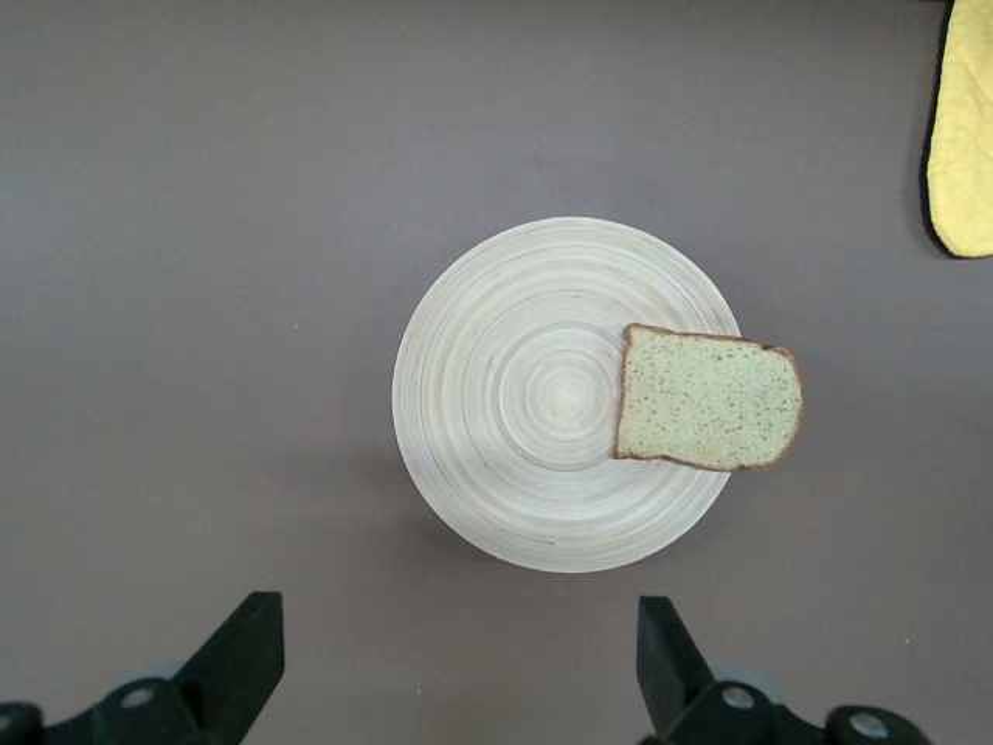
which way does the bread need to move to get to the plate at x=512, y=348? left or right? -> left
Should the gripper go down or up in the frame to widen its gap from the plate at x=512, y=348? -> down
